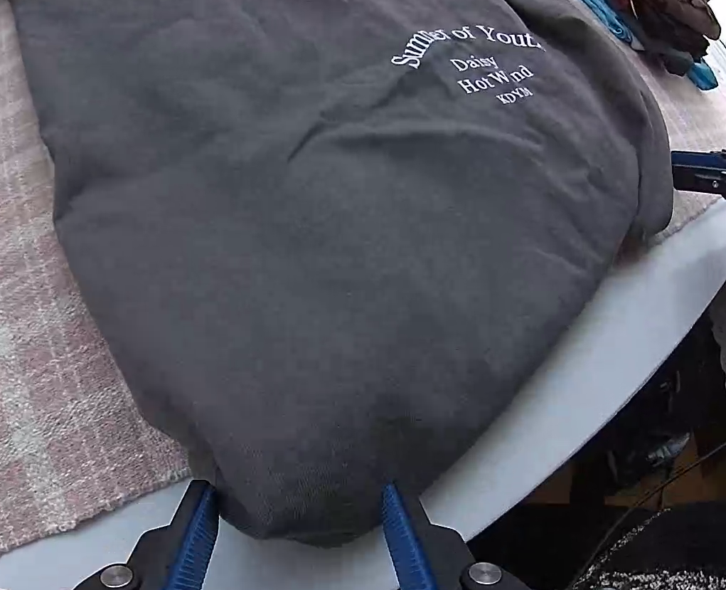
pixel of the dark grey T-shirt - (308, 192)
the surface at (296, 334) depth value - 12.5 cm
